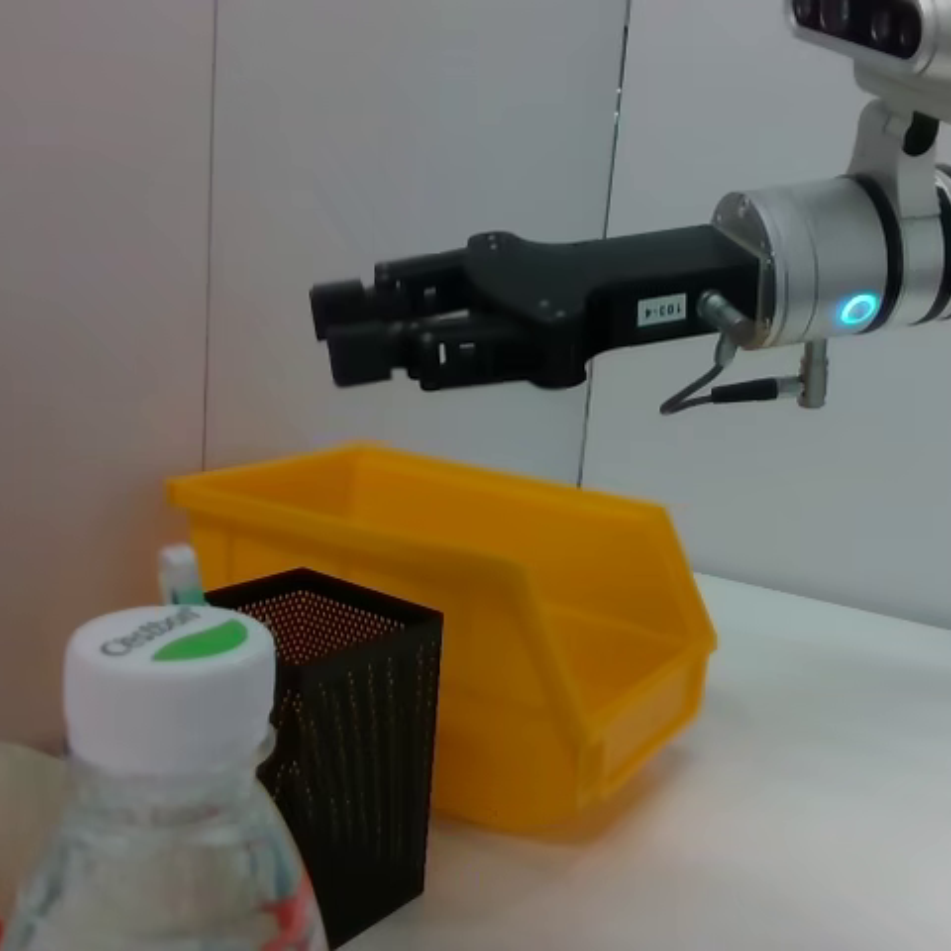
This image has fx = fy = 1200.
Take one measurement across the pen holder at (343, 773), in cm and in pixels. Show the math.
Physical size ≈ 12.5 cm
Opposite edges: (314, 572), (408, 900)
Size in pixels = √((408 − 314)² + (900 − 572)²) = 341 px
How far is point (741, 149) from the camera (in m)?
0.860
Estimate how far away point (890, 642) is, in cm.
79.3
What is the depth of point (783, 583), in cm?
89.4
